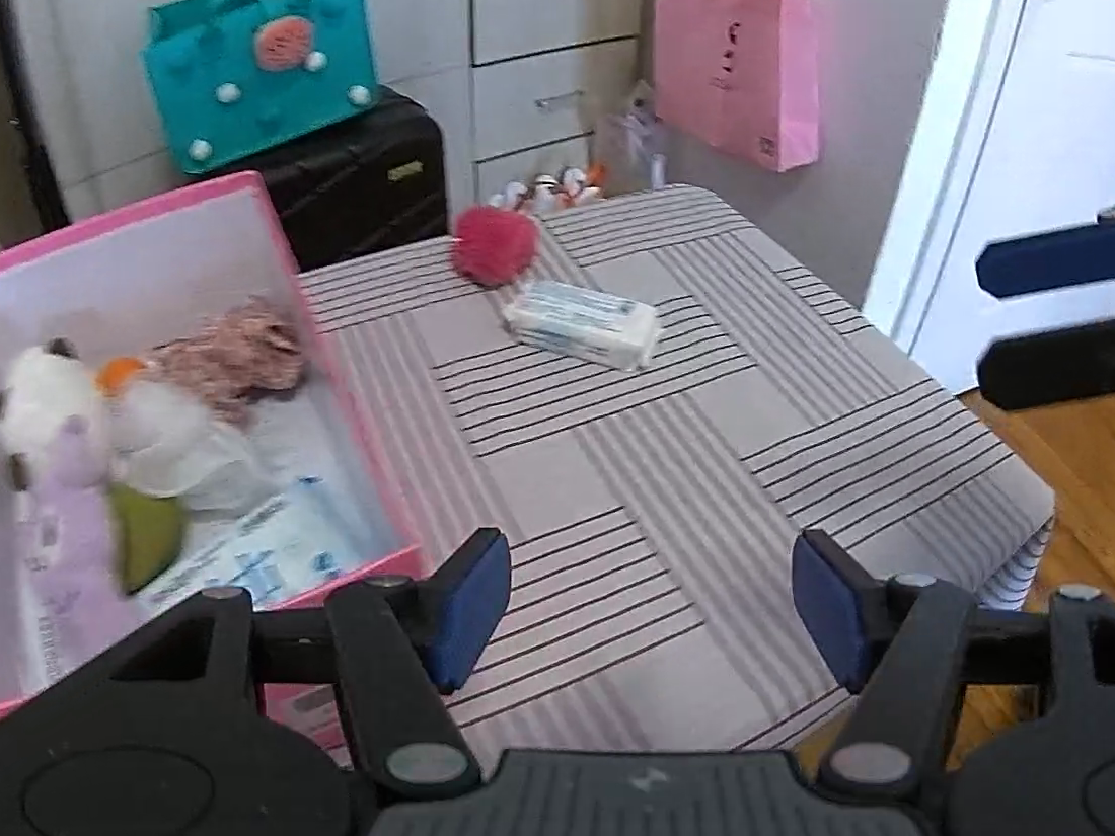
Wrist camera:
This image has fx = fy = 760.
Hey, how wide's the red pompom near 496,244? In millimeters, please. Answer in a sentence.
The true width of the red pompom near 496,244 is 55 millimeters.
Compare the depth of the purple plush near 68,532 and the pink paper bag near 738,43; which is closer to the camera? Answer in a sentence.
When the purple plush near 68,532 and the pink paper bag near 738,43 are compared by distance to the camera, the closer is the purple plush.
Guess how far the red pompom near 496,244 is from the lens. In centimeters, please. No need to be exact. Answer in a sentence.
The red pompom near 496,244 lies at roughly 49 centimeters from the camera.
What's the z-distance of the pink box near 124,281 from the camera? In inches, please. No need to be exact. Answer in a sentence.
The pink box near 124,281 sits 14 inches from the camera.
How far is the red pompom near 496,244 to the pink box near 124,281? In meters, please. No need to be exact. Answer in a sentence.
The segment joining the red pompom near 496,244 and the pink box near 124,281 has a length of 0.24 meters.
